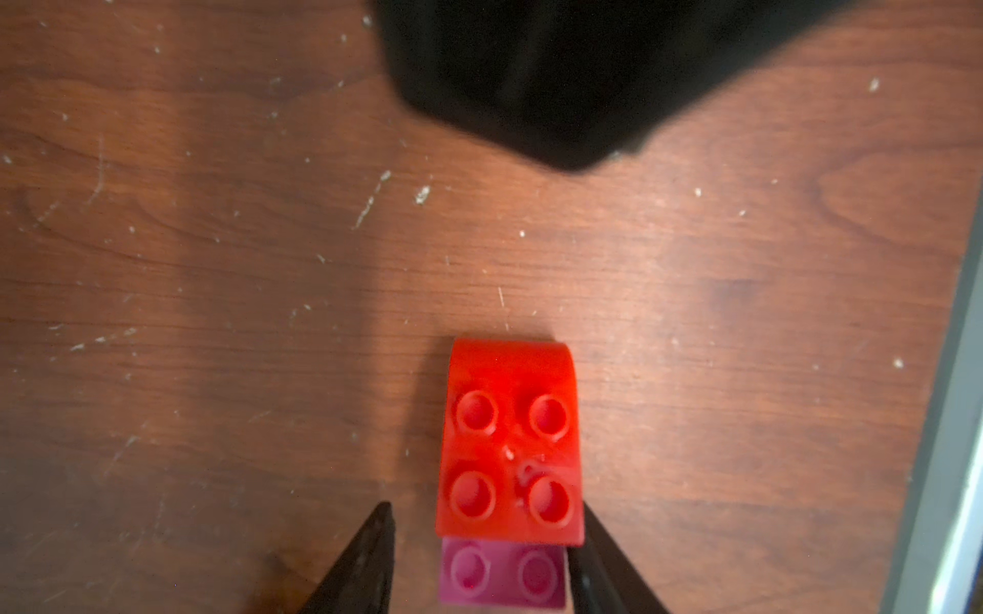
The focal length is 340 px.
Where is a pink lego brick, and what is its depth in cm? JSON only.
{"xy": [489, 572], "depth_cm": 8.1}
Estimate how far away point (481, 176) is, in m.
0.103
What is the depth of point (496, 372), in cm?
8.7
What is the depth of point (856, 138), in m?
0.099
